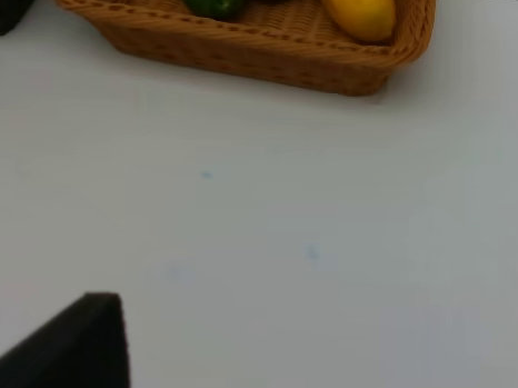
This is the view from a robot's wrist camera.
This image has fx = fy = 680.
would 61 cm of forward travel leave the gripper short of the tan basket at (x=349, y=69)
No
aim check on the tan basket, tolerance 4 cm
No
